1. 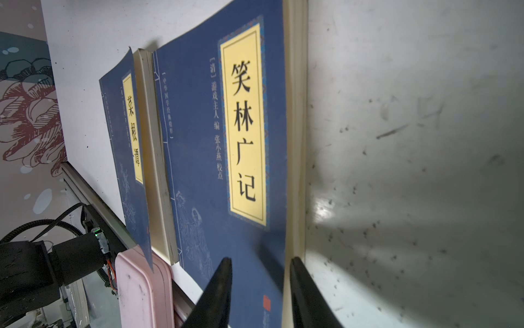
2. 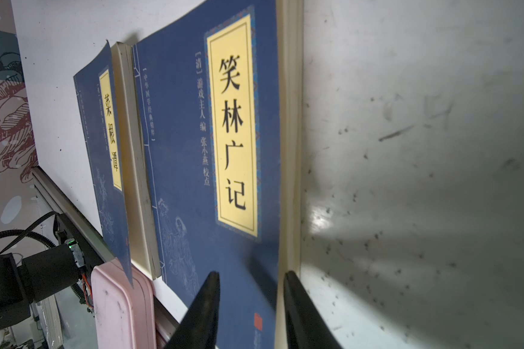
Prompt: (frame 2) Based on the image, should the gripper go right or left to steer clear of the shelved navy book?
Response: right

